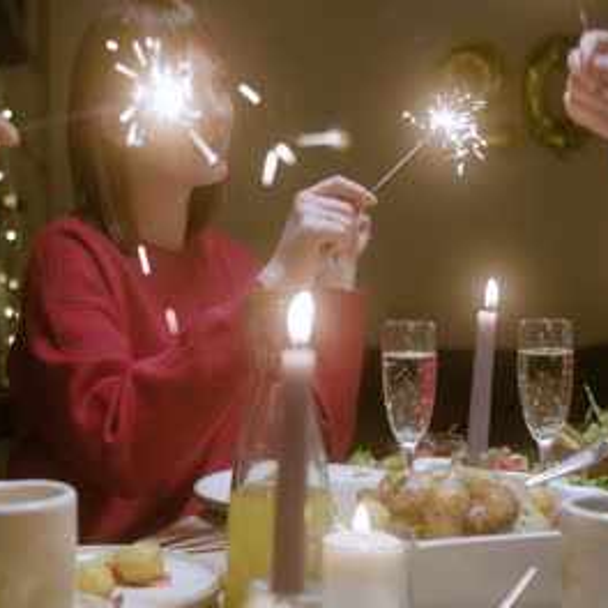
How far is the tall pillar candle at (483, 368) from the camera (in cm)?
125.2
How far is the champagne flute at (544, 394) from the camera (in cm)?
139.6
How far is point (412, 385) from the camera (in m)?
1.33
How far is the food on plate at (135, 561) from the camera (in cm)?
92.3
